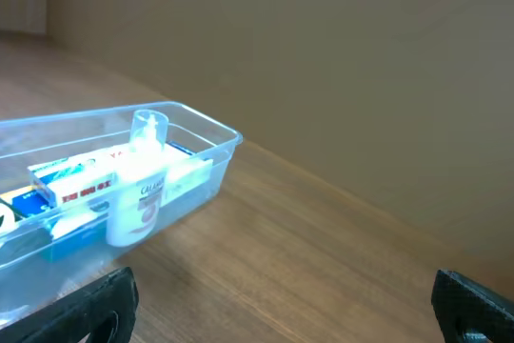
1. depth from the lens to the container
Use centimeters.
22.7 centimetres
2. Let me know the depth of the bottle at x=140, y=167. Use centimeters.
29.4 centimetres
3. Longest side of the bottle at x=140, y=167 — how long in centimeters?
14.1 centimetres
